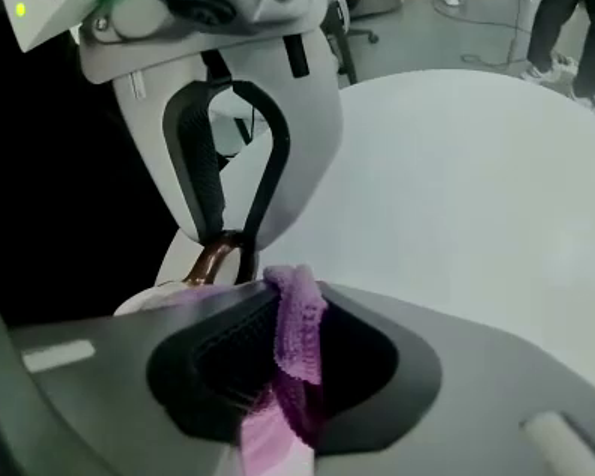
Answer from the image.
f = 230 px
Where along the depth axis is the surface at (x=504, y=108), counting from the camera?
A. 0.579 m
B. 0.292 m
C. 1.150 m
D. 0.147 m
D
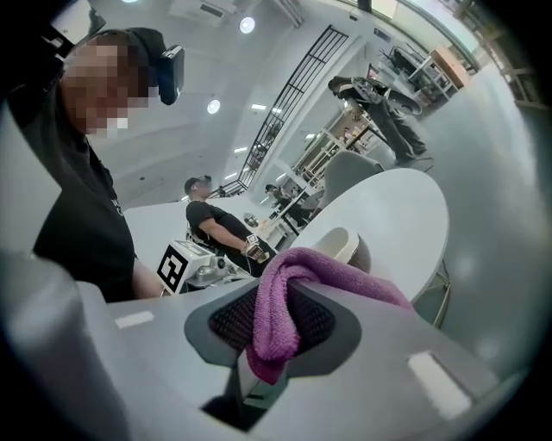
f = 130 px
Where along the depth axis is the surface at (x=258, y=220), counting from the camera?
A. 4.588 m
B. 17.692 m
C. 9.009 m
A
